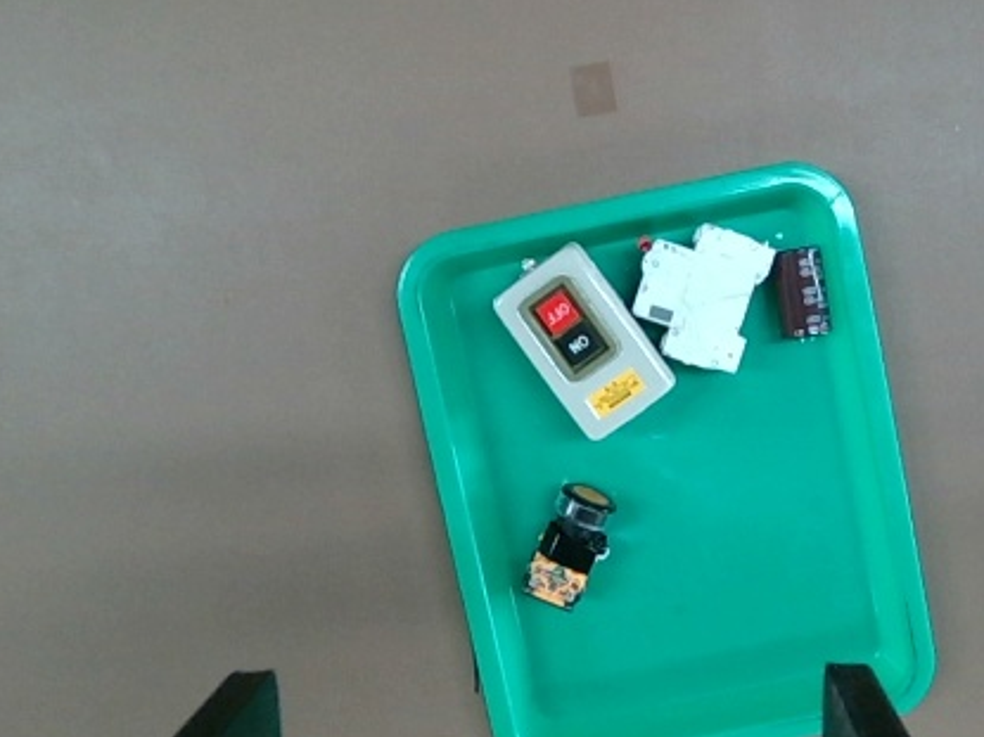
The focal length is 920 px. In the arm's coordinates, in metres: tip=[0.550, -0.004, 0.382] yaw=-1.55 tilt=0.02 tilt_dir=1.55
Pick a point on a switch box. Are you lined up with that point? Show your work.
Switch box: at (582, 351)
Going straight down, the gripper lands at: (606, 397)
Error right in the image ≈ -0.012 m
Error up in the image ≈ 0.025 m
Image right, in the arm's axes = (cos(yaw), sin(yaw)) = (cos(-1.55), sin(-1.55)) = (0.021, -1.000)
Image up, in the arm's axes = (-sin(yaw), cos(yaw)) = (1.000, 0.021)
Move = error right · image right + error up · image up = -0.012 · (0.021, -1.000) + 0.025 · (1.000, 0.021) = (0.025, 0.013) m
Target = tip + move = (0.550, -0.004) + (0.025, 0.013) = (0.575, 0.009) m
Distance to move = √(0.025² + 0.013²) = 0.028 m
Lined up (within 0.02 m)? 0.028 ≥ 0.02, so no
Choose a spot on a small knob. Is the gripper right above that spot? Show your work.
Small knob: at (572, 548)
Going straight down, the gripper lands at: (606, 397)
Error right in the image ≈ -0.022 m
Error up in the image ≈ -0.090 m
Image right, in the arm's axes = (cos(yaw), sin(yaw)) = (cos(-1.55), sin(-1.55)) = (0.021, -1.000)
Image up, in the arm's axes = (-sin(yaw), cos(yaw)) = (1.000, 0.021)
Move = error right · image right + error up · image up = -0.022 · (0.021, -1.000) + (-0.090) · (1.000, 0.021) = (-0.090, 0.020) m
Target = tip + move = (0.550, -0.004) + (-0.090, 0.020) = (0.460, 0.016) m
Distance to move = √((-0.090)² + 0.020²) = 0.092 m
Lined up (within 0.02 m)? 0.092 ≥ 0.02, so no
